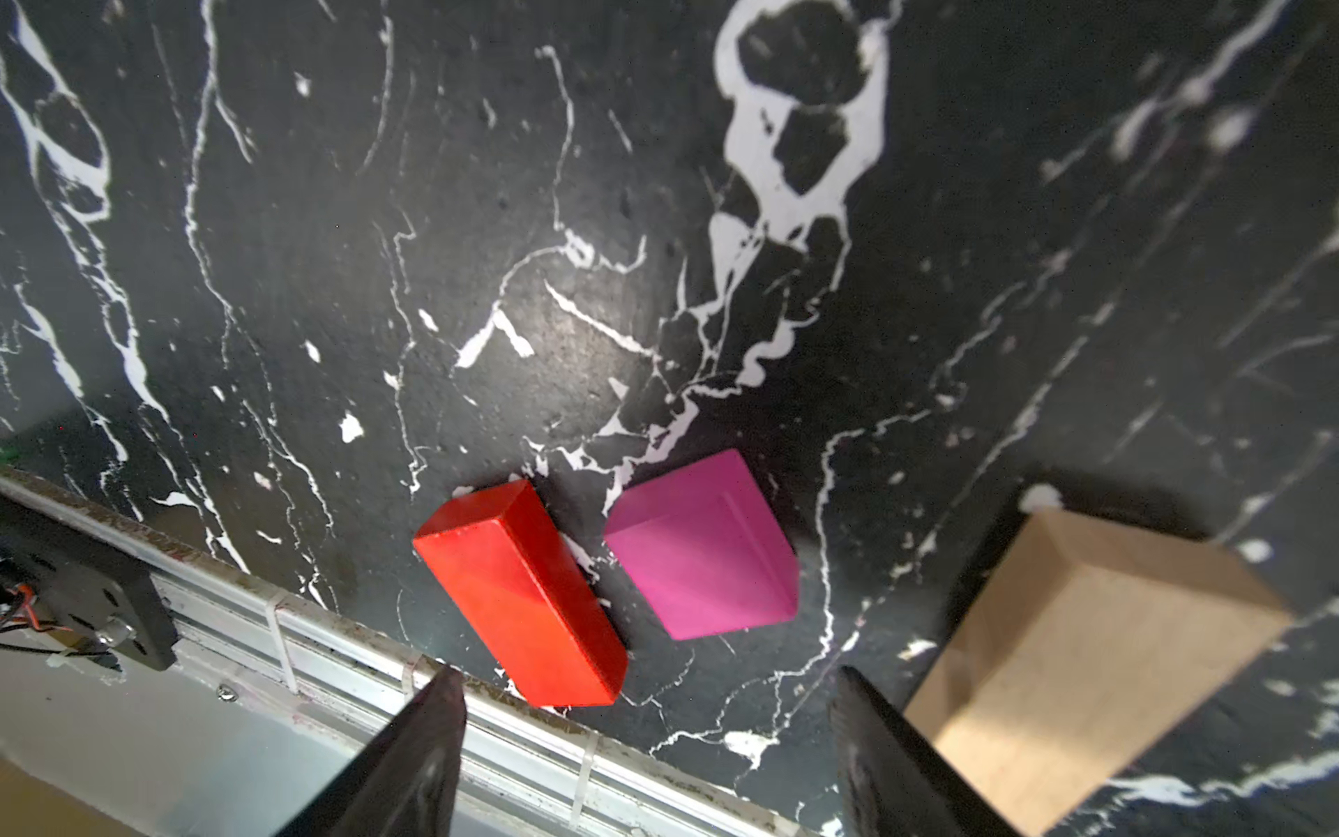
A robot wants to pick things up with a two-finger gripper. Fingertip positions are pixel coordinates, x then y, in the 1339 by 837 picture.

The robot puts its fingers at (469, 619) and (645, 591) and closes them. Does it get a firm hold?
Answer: Yes

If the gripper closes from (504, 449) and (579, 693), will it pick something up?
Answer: Yes

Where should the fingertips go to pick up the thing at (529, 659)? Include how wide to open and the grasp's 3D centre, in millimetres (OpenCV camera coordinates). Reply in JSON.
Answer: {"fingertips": [[421, 488], [630, 686]], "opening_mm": 79, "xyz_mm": [-32, 43, 128]}

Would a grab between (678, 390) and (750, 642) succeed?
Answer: Yes

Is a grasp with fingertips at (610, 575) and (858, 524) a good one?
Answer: Yes

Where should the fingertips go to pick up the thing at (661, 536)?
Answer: [[611, 568], [842, 504]]

